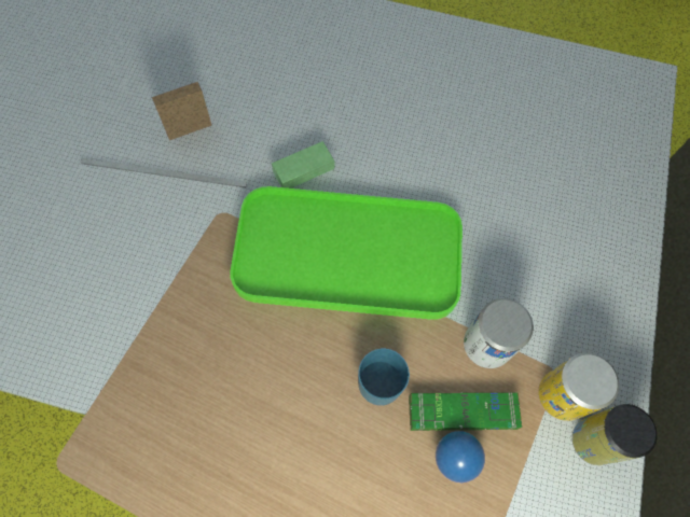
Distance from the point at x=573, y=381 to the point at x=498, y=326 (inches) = 5
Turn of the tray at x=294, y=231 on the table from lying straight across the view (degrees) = 5
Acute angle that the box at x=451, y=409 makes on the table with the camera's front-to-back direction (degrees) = 86
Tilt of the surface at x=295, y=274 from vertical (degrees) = 90
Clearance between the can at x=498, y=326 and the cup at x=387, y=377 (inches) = 4
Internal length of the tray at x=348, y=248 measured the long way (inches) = 13
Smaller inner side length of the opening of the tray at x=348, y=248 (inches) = 7
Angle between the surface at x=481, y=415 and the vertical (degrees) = 90
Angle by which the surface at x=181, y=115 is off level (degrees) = 90
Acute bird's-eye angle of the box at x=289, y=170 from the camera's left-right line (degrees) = 28
